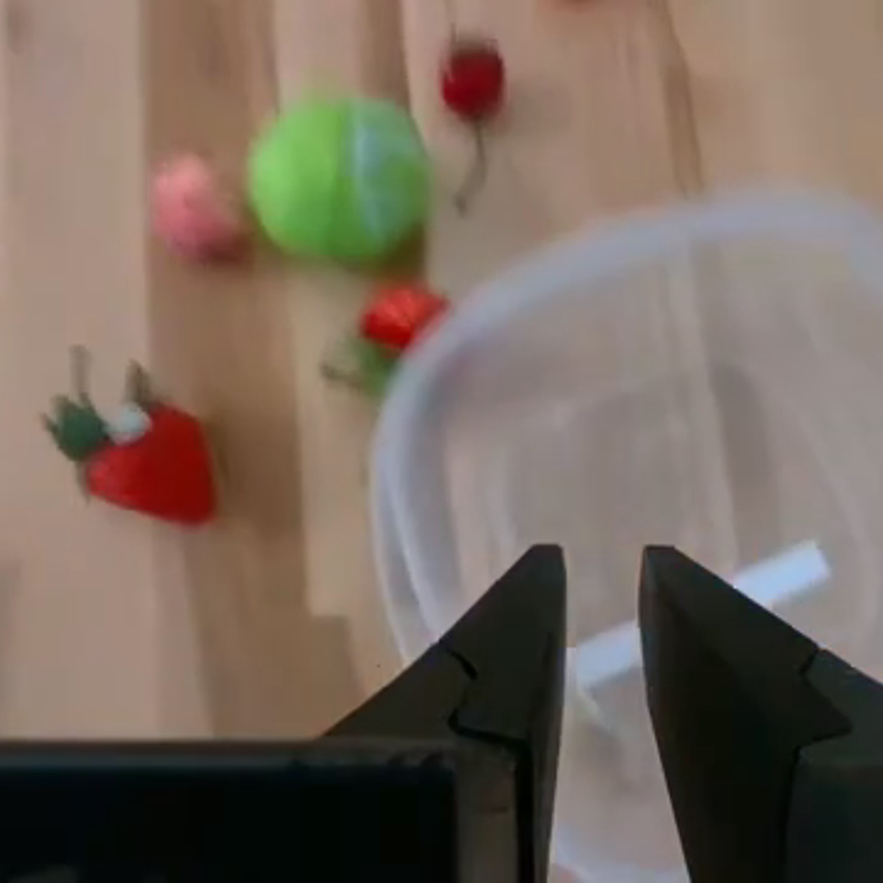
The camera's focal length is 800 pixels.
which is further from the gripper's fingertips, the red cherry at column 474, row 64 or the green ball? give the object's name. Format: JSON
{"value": "red cherry"}

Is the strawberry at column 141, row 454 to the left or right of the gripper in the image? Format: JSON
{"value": "left"}

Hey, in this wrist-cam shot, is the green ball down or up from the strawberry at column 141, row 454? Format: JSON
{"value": "up"}

